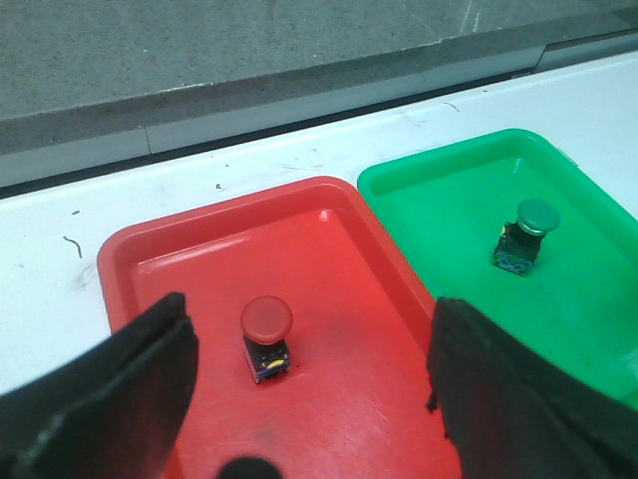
- The green button — how wide is it in reality?
[1] 3.8 cm [2] 0.8 cm [3] 1.8 cm [4] 0.4 cm
- 1
- Looking at the red cap, how wide is it?
[1] 7.3 cm [2] 3.7 cm [3] 1.8 cm [4] 0.9 cm
- 2
- How far off is the green button seen at (539, 219) from the red tray seen at (304, 241)?
[1] 42.1 cm [2] 23.2 cm [3] 138.1 cm [4] 76.2 cm
- 2
- In terms of distance to the camera, which is greater: the green button or the red cap?
[1] the green button [2] the red cap
- 1
- I'd like the distance from the camera to the red tray.
[1] 50.3 cm [2] 32.0 cm [3] 20.4 cm
- 1
